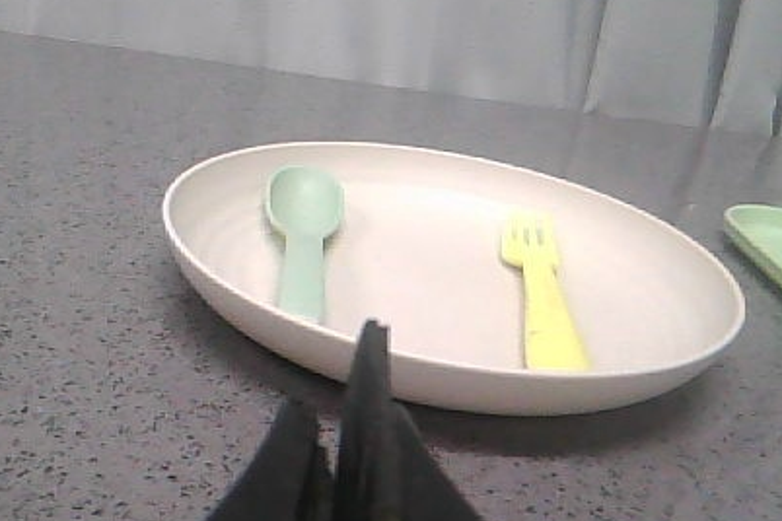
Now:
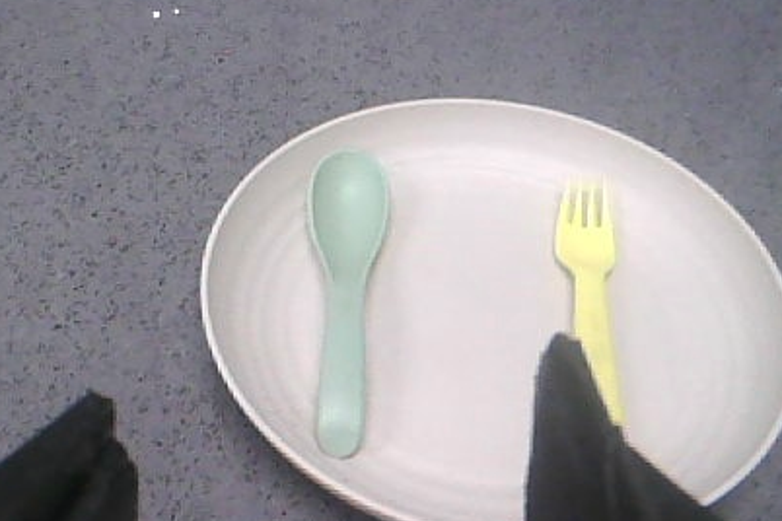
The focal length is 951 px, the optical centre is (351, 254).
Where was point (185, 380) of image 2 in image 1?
[134, 305]
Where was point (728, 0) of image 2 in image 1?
[635, 161]
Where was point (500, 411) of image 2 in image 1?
[458, 350]
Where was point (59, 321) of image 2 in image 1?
[4, 259]
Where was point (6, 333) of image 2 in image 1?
out of view
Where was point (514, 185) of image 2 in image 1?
[460, 223]
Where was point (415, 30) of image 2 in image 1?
hidden
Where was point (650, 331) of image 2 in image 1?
[599, 315]
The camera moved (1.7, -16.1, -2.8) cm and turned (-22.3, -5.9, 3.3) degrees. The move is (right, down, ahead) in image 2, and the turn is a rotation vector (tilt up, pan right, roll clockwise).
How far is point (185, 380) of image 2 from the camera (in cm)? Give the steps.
Match in image 1: (134, 305)
Lens distortion: small
Without the rotation = (134, 305) rotated by (22.3, 5.9, -3.3) degrees = (220, -65)
Shift in y = -65 - 380 = -445 px
Pixels from centre = -65 - 254 = -319 px
Depth = (focal length · move down - pixels from centre · move ahead) / shift = (951 · (-16.1) - (-319) · (-2.8)) / (-445) = (-15311.1 - 893.2) / (-445) = -16204.3 / (-445) = 36.4 cm
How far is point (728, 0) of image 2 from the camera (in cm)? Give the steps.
Match in image 1: (635, 161)
Lens distortion: small
Without the rotation = (635, 161) rotated by (22.3, 5.9, -3.3) degrees = (774, -286)
Shift in y = -286 - 0 = -286 px
Pixels from centre = -286 - 254 = -540 px
Depth = (focal length · move down - pixels from centre · move ahead) / shift = (951 · (-16.1) - (-540) · (-2.8)) / (-286) = (-15311.1 - 1512) / (-286) = -16823.1 / (-286) = 58.8 cm
